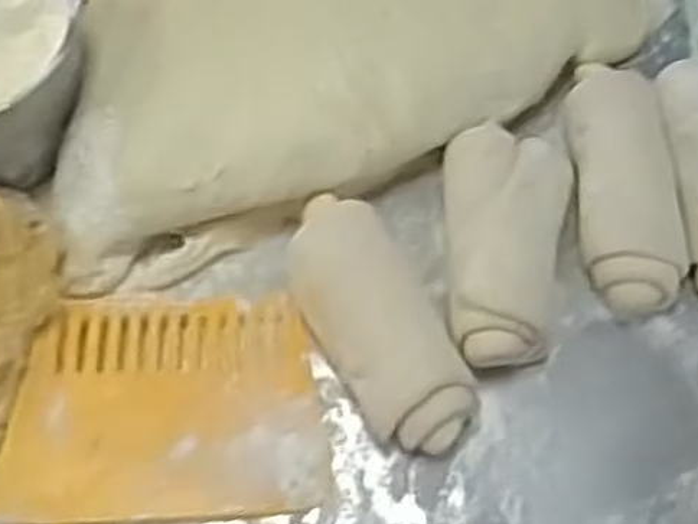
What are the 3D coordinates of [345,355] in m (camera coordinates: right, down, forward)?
(-0.001, 0.051, 0.565)

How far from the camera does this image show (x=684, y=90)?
2.080 feet

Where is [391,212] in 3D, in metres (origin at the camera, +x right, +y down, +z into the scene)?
(0.027, -0.031, 0.644)

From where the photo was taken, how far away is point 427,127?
614 mm

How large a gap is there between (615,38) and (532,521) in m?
0.33

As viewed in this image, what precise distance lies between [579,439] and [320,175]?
212 millimetres

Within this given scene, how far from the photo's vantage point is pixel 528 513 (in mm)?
549

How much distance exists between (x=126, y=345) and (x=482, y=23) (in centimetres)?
29.1

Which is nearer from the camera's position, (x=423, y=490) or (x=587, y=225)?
(x=423, y=490)

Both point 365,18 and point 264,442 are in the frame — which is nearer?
point 264,442

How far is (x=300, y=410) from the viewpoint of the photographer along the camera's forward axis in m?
0.57

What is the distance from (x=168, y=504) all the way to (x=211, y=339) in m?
0.09

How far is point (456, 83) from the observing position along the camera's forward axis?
0.61 meters

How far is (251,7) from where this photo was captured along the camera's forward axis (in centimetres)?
62.0

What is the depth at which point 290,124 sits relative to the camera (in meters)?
0.60

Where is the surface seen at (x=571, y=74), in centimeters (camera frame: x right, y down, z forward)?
(14.9, -12.5, 66.3)

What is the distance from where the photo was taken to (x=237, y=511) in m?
0.55

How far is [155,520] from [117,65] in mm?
263

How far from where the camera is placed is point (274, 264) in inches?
24.06

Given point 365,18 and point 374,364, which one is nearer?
point 374,364

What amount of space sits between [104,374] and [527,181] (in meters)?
0.27
